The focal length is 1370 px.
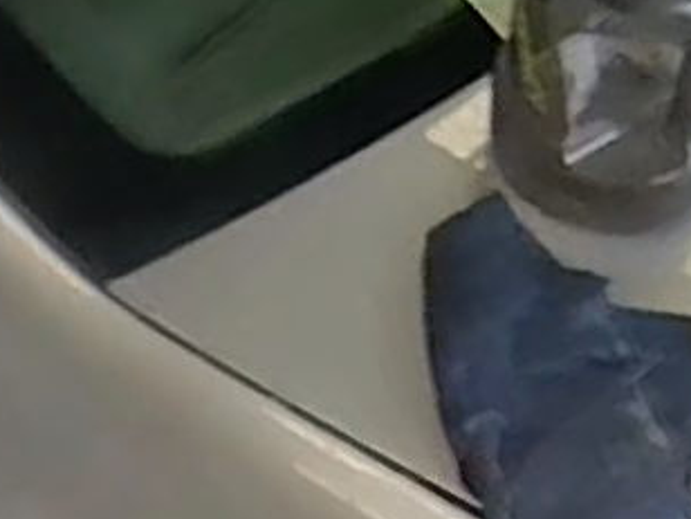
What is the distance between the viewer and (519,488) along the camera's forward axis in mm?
700

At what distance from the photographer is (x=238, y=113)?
0.858 meters

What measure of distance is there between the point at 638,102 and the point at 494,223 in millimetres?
105

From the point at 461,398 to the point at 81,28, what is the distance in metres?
0.368

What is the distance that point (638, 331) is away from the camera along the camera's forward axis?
0.734 metres

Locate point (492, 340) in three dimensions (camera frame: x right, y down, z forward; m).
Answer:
(0.079, 0.044, 0.731)

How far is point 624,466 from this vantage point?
2.307ft

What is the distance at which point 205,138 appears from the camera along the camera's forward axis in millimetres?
834

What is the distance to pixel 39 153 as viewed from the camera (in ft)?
3.098

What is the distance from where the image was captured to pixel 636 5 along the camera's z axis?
62.9cm

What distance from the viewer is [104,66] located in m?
0.872

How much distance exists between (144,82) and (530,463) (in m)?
0.355

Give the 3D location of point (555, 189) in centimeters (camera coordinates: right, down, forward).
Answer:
(11.7, -3.8, 75.6)

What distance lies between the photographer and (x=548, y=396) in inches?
28.39

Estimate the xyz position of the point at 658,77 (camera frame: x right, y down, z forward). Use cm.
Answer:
(16.9, -9.8, 73.2)
